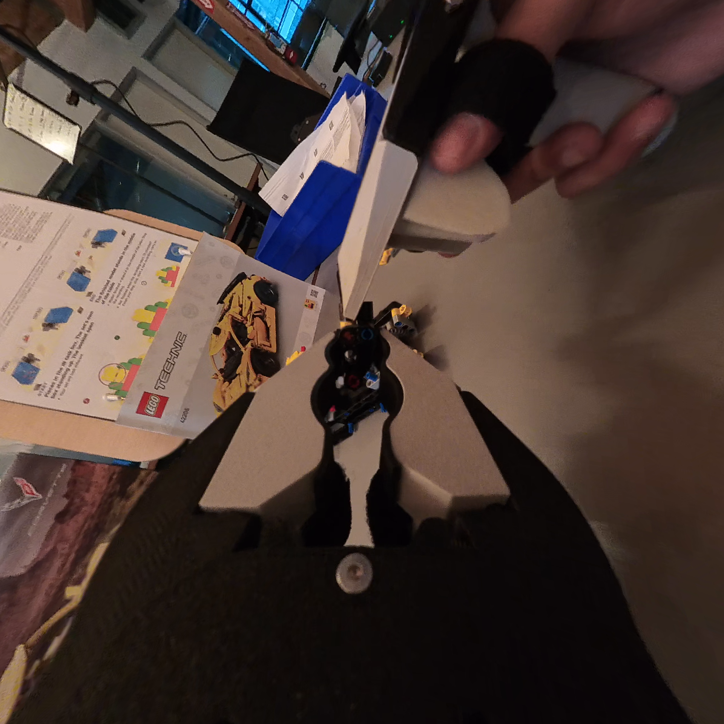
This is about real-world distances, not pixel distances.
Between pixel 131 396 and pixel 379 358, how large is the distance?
0.337 m

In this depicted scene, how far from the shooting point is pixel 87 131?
3.397 metres

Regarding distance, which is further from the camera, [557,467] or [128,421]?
[128,421]

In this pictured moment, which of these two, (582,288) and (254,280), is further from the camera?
(254,280)

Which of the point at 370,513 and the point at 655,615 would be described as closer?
the point at 655,615

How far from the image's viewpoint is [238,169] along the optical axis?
4.247 meters

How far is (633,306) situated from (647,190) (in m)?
0.066

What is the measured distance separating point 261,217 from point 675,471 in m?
2.342

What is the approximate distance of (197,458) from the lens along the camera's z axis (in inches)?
2.89

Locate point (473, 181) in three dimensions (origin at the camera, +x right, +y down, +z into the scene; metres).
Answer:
(0.042, -0.068, 0.115)

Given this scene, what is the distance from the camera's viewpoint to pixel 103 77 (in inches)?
137.93

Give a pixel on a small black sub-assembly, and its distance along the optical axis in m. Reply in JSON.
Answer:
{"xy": [352, 379], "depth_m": 0.130}

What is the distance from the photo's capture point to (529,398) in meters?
0.169

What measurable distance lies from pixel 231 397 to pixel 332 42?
5579 millimetres

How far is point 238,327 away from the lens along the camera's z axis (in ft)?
1.376

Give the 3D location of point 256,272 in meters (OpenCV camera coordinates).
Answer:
(-0.159, -0.134, 0.457)

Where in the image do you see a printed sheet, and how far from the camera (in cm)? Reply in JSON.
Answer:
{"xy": [70, 297], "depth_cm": 40.7}

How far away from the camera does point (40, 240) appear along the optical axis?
0.424 metres

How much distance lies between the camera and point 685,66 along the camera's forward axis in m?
0.109
